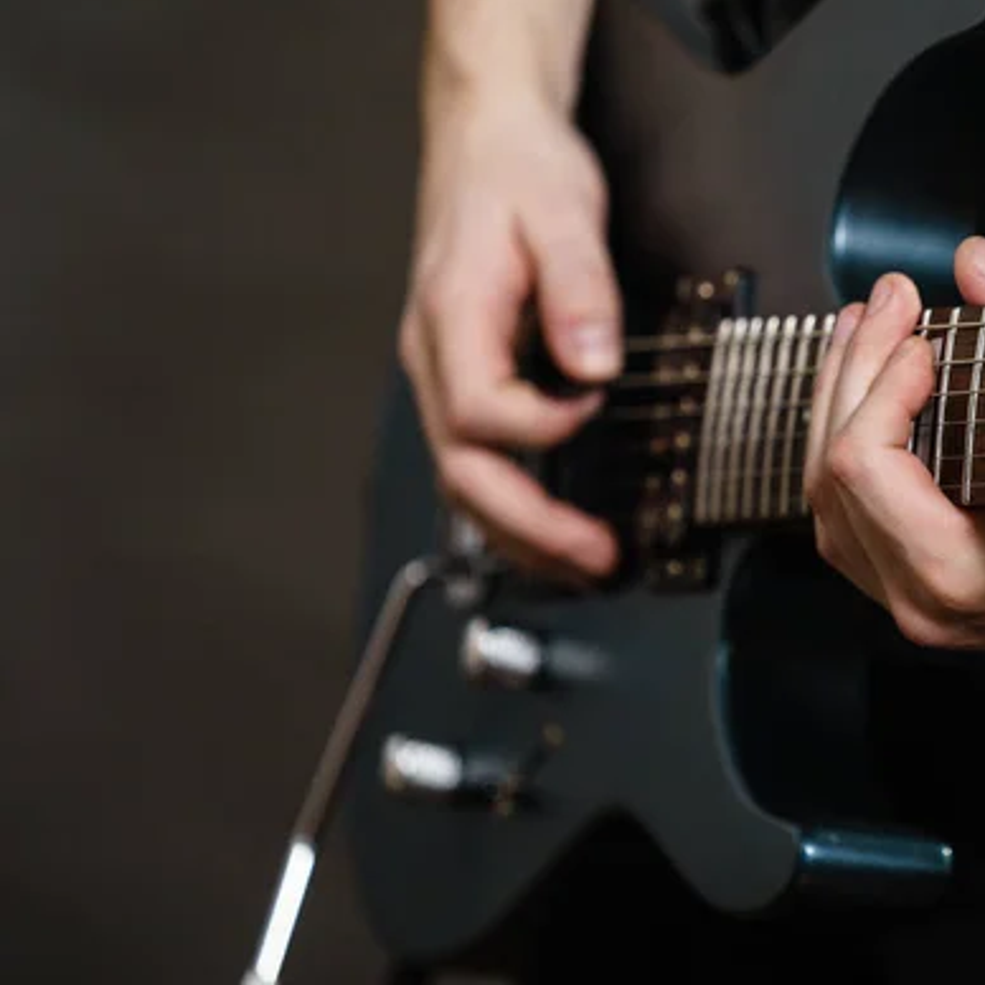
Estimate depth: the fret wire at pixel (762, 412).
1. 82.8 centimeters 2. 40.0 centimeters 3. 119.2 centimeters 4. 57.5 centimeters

1.

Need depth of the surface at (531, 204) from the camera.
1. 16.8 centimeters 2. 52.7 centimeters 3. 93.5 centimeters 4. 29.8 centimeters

3.

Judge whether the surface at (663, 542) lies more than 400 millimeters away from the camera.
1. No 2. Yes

2.

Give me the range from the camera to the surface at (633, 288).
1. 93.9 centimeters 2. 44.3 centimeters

1.

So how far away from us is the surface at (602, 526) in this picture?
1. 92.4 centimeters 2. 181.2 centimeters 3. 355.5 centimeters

1.

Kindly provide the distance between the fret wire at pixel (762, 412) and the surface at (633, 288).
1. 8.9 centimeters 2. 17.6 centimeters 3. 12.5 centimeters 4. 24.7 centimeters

3.

